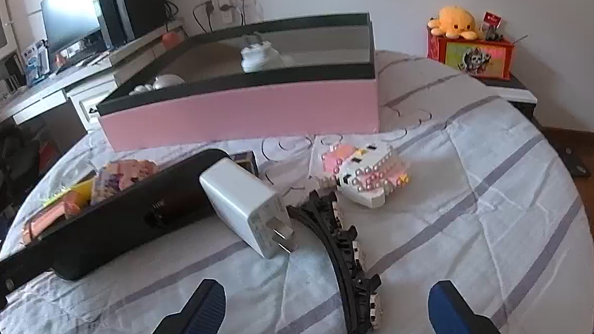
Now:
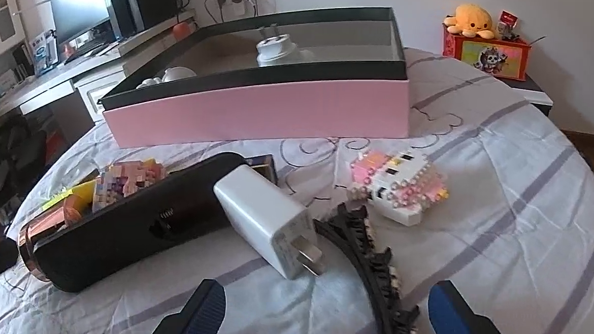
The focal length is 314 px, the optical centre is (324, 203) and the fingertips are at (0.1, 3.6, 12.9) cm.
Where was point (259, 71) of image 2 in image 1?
[243, 77]
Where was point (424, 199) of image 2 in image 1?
[387, 184]
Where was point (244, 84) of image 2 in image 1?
[227, 88]
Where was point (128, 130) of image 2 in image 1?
[122, 134]
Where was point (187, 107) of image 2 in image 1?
[176, 112]
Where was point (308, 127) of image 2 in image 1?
[287, 127]
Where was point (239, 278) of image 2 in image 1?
[222, 259]
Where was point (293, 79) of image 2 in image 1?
[272, 83]
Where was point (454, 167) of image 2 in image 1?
[420, 157]
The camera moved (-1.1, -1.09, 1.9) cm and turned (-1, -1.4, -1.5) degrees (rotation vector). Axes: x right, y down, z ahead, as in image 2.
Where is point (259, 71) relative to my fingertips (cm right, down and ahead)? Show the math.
In image 1: (243, 77)
Lens distortion: too large to triangulate
Depth by eye ~ 20.1 cm
Right of the camera ~ -4.5 cm
Down from the camera ~ -9.1 cm
Offset = (right, down, depth) - fingertips = (-4.5, -9.1, 20.1) - (0.1, 3.6, 12.9) = (-4.6, -12.7, 7.2) cm
Would closing now pinch that exact spot? no
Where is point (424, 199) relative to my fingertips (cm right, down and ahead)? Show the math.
In image 1: (387, 184)
Lens distortion: too large to triangulate
Depth by eye ~ 15.1 cm
Right of the camera ~ 5.0 cm
Down from the camera ~ -0.2 cm
Offset = (right, down, depth) - fingertips = (5.0, -0.2, 15.1) - (0.1, 3.6, 12.9) = (4.9, -3.8, 2.2) cm
Would closing now pinch that exact spot? no
